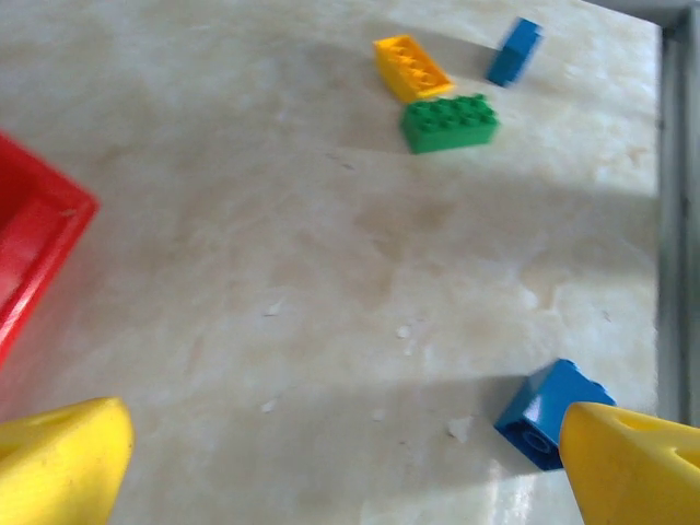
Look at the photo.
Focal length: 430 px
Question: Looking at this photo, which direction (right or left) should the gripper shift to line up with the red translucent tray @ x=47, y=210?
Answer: left

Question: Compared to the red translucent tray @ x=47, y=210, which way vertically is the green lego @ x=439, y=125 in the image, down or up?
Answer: up

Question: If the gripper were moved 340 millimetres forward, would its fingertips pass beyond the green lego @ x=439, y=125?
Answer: yes

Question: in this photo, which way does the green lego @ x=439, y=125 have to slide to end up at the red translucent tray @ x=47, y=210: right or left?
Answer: left

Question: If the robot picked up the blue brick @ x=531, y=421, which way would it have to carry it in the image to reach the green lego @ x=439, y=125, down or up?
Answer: up

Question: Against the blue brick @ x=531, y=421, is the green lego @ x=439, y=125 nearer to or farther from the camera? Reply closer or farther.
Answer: farther

